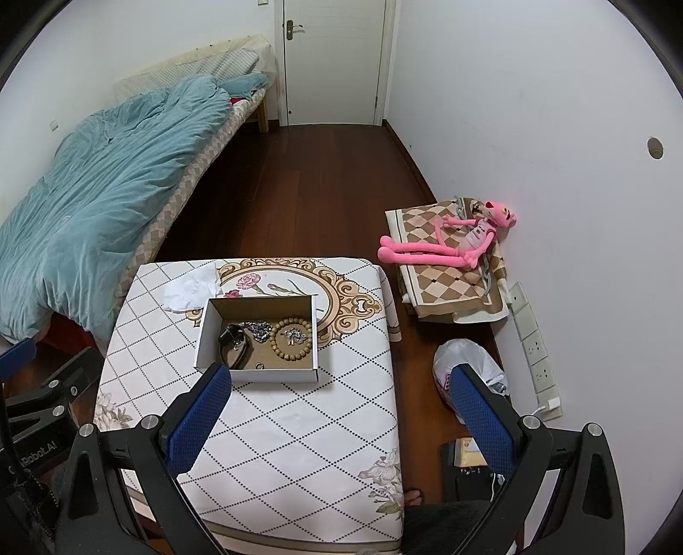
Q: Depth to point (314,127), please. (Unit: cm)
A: 205.3
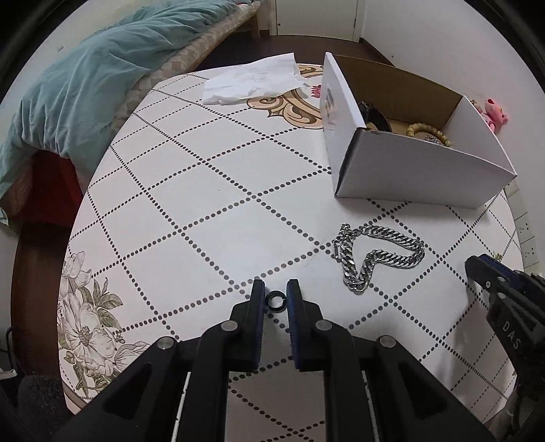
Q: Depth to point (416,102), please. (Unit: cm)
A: 16.2
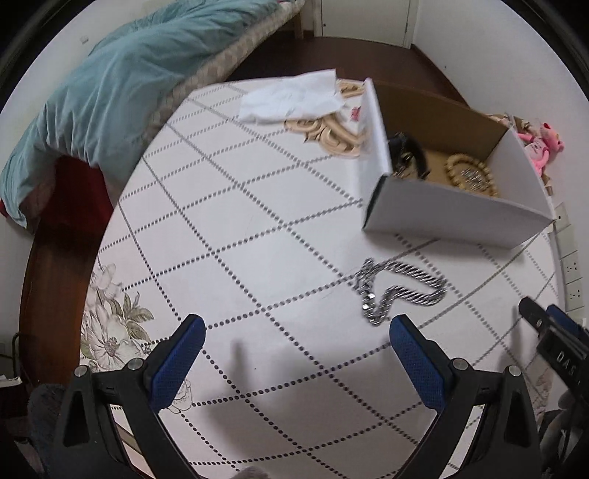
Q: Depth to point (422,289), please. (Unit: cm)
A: 15.6
